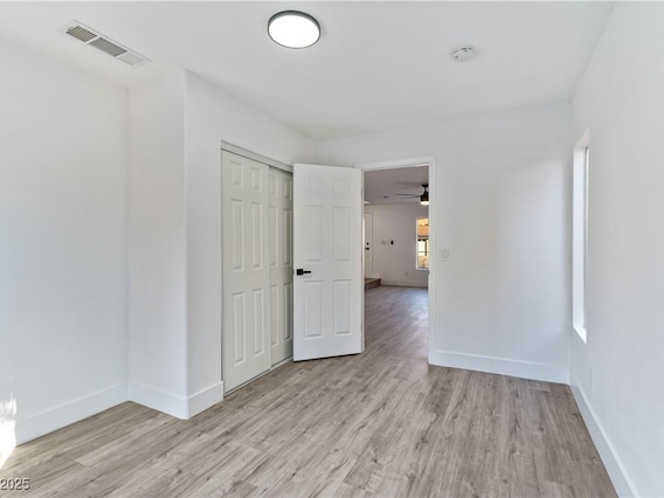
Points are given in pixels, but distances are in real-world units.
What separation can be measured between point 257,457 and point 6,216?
209 centimetres

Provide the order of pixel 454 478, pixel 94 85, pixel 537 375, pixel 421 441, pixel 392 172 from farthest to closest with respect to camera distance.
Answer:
pixel 392 172 → pixel 537 375 → pixel 94 85 → pixel 421 441 → pixel 454 478

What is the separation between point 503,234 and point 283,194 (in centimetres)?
222

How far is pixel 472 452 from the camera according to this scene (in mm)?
1997

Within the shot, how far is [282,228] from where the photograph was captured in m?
3.59

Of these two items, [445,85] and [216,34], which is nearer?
[216,34]

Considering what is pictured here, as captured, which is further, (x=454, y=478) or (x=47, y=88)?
(x=47, y=88)

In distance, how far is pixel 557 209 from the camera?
2973 mm

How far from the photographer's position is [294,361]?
142 inches

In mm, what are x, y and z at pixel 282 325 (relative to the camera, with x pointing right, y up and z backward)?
(-525, -811, -3598)

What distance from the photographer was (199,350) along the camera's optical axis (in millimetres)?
2553

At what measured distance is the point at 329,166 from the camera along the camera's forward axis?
3771mm

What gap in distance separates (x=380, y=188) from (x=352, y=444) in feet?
19.9

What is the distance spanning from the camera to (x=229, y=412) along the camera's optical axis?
254cm

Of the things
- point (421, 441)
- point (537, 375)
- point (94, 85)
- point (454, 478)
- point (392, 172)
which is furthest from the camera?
point (392, 172)

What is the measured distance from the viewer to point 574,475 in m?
1.77

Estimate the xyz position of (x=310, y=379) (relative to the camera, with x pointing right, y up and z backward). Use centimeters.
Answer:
(-20, -121, -316)

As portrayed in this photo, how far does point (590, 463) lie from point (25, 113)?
156 inches

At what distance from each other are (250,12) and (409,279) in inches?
347

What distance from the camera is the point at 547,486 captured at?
66.6 inches

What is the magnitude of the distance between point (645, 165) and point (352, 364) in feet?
9.40

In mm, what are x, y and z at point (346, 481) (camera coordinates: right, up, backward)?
(77, -1218, -1775)

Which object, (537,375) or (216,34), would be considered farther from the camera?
(537,375)
